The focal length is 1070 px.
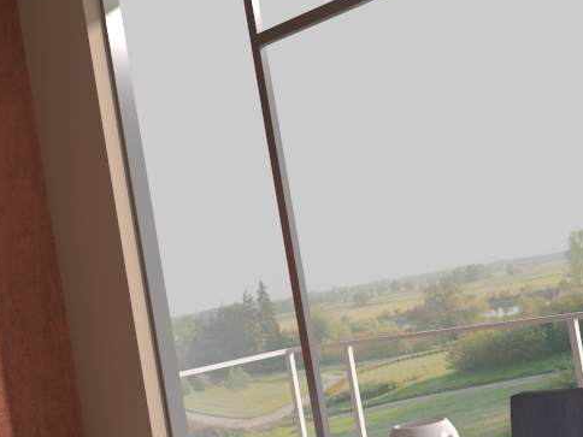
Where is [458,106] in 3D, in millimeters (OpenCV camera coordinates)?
(3507, -2363, 22290)

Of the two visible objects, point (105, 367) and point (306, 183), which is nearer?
point (105, 367)

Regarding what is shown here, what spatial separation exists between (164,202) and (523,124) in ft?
25.0

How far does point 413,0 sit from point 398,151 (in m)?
3.22

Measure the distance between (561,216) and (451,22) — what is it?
4.73 metres

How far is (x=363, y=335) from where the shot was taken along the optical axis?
21882 mm

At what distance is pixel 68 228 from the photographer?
535cm

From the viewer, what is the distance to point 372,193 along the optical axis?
22101mm

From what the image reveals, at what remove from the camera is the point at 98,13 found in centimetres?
514

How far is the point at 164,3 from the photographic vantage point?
22319 millimetres

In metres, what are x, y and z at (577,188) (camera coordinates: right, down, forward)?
(6.07, -0.65, 22.22)

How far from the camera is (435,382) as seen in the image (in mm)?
21838

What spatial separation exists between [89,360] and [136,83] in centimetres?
1734

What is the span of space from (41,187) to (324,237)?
16.7 meters

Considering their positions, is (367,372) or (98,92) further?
(367,372)

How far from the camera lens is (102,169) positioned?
508cm

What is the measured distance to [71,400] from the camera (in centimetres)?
537

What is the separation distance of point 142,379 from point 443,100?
18037 millimetres

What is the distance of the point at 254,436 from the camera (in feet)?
71.1

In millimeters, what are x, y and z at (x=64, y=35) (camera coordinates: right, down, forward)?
(-1065, -867, 5237)
